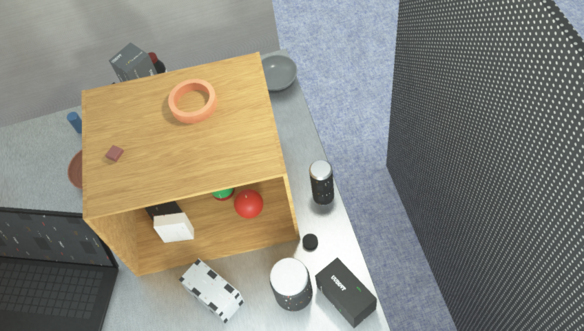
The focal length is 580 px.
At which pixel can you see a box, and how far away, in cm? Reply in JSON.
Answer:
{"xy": [211, 290], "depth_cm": 125.3}

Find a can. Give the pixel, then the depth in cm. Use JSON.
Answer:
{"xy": [321, 182], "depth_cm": 130.9}

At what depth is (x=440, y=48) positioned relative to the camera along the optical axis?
1457 millimetres

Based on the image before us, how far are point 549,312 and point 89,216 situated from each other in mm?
986

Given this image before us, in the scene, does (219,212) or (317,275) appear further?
(219,212)

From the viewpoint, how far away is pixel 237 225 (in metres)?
1.398

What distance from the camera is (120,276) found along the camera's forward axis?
1.367 metres

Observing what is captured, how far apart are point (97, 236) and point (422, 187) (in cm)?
113.4

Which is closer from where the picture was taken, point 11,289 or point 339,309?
point 339,309

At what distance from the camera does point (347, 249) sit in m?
1.347

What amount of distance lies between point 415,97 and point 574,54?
87.2cm

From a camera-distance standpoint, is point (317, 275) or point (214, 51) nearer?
point (317, 275)

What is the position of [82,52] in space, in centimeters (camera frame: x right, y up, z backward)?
(-64.0, 34.4, -176.9)

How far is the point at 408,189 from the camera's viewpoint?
2.196 metres

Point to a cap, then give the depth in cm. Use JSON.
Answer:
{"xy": [310, 241], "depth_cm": 135.0}

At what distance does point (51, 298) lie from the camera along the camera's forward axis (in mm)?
1343

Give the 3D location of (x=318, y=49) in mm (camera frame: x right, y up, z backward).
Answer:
(129, 562, -2821)

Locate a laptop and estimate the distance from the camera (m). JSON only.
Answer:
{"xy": [53, 272], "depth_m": 1.377}

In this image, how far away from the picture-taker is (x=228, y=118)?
1.184m

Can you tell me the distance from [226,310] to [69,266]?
16.44 inches

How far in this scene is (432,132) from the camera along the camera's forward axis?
1714 millimetres
